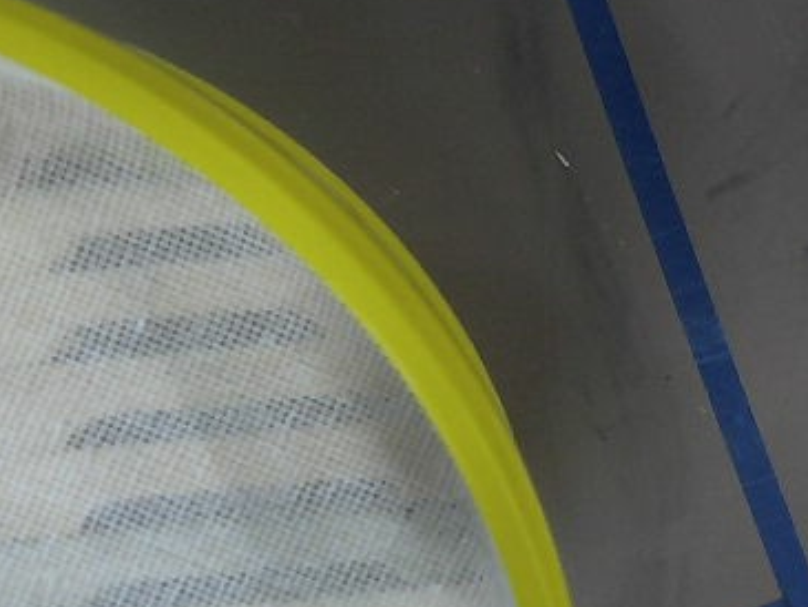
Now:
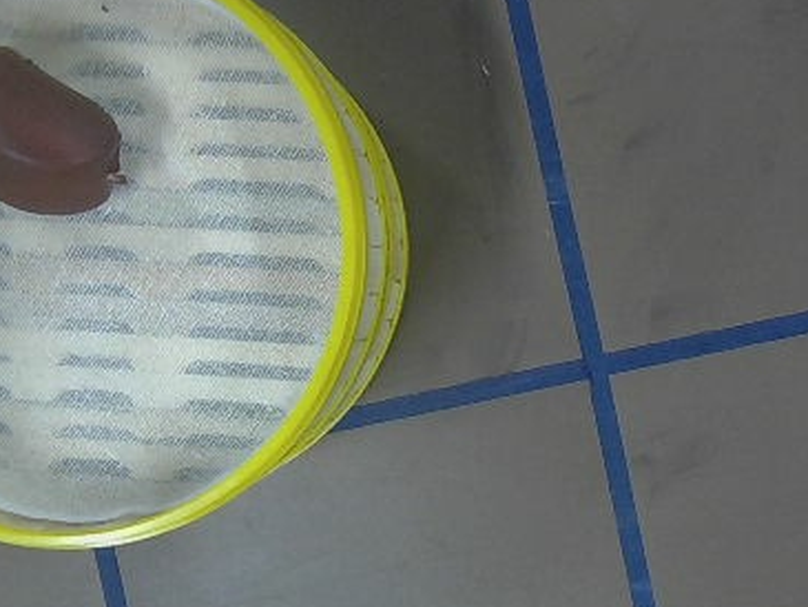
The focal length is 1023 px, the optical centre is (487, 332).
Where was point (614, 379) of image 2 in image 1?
out of view
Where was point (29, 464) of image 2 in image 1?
out of view
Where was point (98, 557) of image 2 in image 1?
out of view
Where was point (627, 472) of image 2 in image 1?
out of view
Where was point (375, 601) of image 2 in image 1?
out of view
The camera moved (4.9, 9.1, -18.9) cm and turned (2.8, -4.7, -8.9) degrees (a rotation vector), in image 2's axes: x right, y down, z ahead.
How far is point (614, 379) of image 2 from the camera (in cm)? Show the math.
Match in image 1: out of view, so can't triangulate
Depth by eye ≈ 46.7 cm
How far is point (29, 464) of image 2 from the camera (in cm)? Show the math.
Match in image 1: out of view, so can't triangulate
Depth by eye ≈ 39.3 cm
